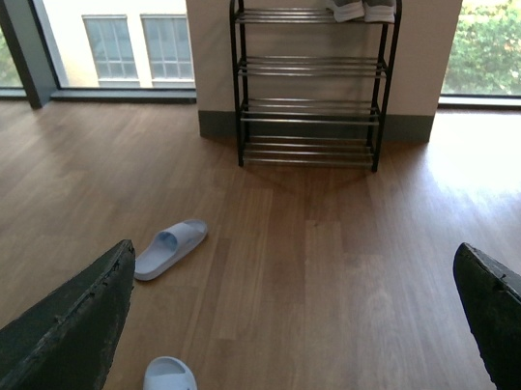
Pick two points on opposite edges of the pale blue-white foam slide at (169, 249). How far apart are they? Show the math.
Physical span ≈ 8.6 cm
Endpoints: (158, 234), (178, 260)
Apparent span = √((178 − 158)² + (260 − 234)²) = 33 px
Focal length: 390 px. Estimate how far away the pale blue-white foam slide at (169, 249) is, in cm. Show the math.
Distance = focal length × physical span / apparent span = 390 × 8.6 / 33 = 101.6 cm
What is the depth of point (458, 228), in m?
1.057
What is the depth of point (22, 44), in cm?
168.8
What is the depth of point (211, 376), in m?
0.729
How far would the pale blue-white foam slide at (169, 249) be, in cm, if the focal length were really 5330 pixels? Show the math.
Distance = focal length × physical span / apparent span = 5330 × 8.6 / 33 = 1389.0 cm
